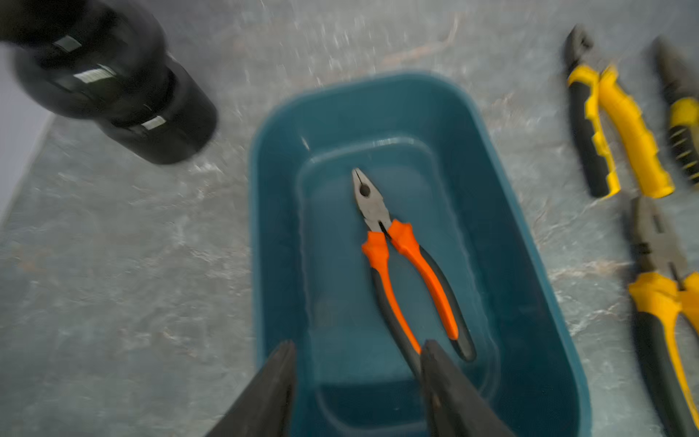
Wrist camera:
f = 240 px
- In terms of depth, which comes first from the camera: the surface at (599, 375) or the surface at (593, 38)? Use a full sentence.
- Looking at the surface at (599, 375) and the surface at (593, 38), what sits nearer the lens is the surface at (599, 375).
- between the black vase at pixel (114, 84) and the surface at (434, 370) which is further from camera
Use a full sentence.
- Comparing how far the black vase at pixel (114, 84) and the surface at (434, 370) are from the camera, the farther is the black vase at pixel (114, 84).
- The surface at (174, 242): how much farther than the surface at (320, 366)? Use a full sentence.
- The surface at (174, 242) is farther from the camera than the surface at (320, 366) by 4.7 centimeters.
